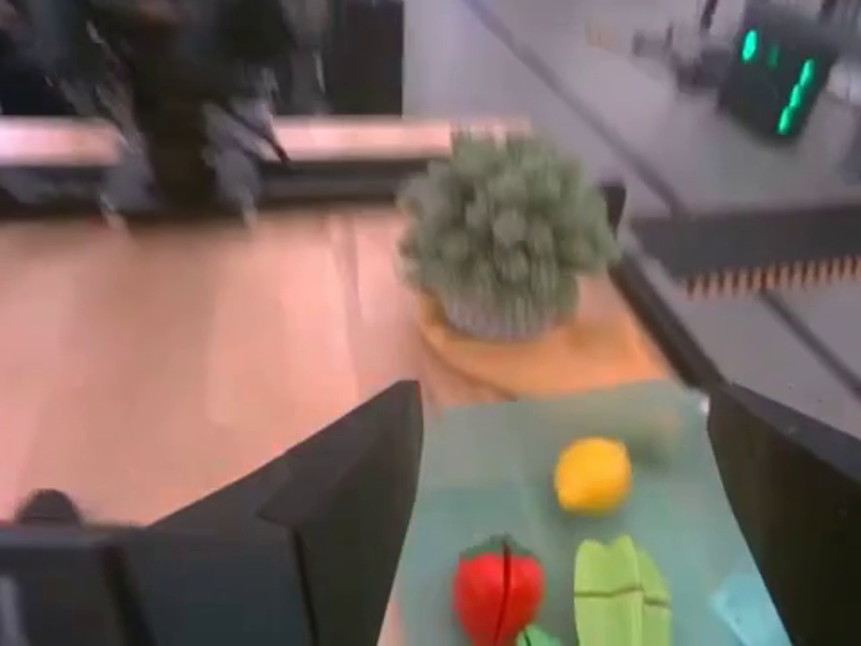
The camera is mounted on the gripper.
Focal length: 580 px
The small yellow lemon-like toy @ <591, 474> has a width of 0.044 m.
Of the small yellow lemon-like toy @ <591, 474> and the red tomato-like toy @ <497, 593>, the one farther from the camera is the small yellow lemon-like toy.
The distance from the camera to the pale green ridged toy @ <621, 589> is 0.279 m.
